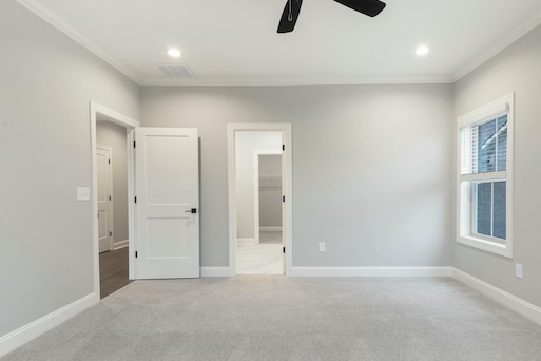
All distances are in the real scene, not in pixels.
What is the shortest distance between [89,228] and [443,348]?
336 centimetres

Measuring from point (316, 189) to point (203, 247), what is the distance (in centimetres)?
176

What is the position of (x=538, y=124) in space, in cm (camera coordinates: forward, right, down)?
(222, 236, -49)

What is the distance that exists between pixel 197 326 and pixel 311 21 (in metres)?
2.87

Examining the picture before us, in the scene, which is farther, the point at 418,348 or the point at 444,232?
the point at 444,232

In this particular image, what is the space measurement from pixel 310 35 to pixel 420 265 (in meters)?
3.14

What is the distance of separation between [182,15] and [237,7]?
495 millimetres

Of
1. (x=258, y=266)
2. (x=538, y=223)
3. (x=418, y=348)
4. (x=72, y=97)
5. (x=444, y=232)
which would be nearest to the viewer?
(x=418, y=348)

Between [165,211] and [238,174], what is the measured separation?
9.54ft

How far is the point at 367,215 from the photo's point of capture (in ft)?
11.7

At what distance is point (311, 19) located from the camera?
2.45m

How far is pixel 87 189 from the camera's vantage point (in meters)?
2.89

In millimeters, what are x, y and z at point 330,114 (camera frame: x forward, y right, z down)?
(3676, 834, -885)

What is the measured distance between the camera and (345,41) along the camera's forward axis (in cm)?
277

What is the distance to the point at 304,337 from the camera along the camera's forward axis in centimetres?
208

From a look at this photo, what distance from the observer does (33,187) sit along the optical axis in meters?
2.34

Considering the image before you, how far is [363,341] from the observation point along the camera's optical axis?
1977mm

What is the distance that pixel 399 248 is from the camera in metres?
3.50

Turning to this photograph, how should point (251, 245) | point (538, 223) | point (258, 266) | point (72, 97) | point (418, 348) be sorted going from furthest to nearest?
1. point (251, 245)
2. point (258, 266)
3. point (72, 97)
4. point (538, 223)
5. point (418, 348)

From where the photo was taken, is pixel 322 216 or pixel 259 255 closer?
pixel 322 216

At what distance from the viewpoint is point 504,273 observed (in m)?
2.52

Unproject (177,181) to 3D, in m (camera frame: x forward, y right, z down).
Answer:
(3.69, -1.20, 0.02)

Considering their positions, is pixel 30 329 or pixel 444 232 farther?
pixel 444 232
